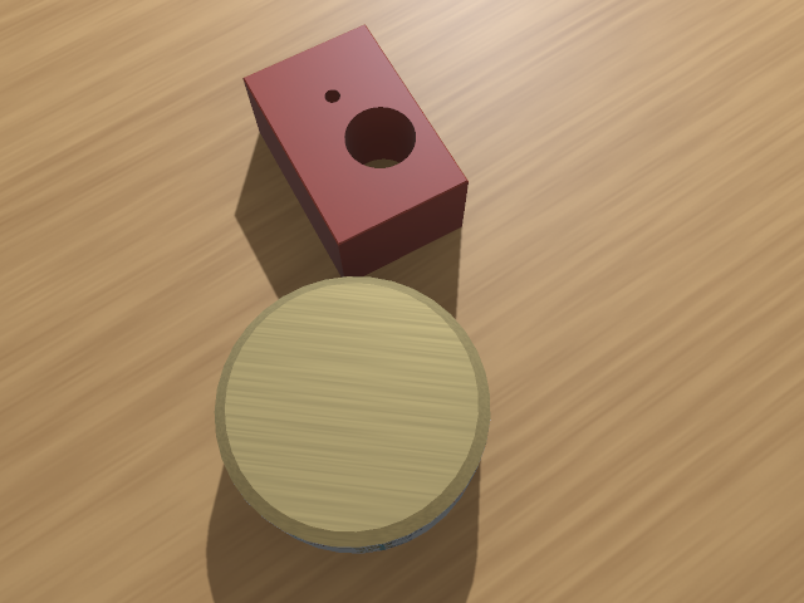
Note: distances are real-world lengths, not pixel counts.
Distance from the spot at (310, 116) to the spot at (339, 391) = 3.9 inches
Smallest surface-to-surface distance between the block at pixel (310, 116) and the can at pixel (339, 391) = 0.4 inches
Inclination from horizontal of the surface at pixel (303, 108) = 0°
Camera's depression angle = 69°
